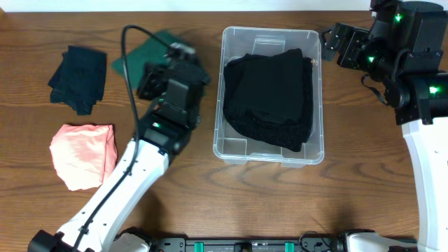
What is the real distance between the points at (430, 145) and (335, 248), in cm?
40.2
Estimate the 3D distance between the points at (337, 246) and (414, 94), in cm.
42.5
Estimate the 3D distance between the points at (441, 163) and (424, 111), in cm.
6.7
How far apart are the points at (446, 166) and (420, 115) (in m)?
0.070
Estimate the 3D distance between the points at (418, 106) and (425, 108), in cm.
0.9
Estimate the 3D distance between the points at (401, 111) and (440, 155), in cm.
7.5
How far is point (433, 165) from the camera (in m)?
0.401
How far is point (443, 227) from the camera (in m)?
0.388
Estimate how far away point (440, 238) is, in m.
0.388
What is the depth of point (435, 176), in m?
0.398
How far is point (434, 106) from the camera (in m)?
0.407
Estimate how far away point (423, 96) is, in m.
0.409
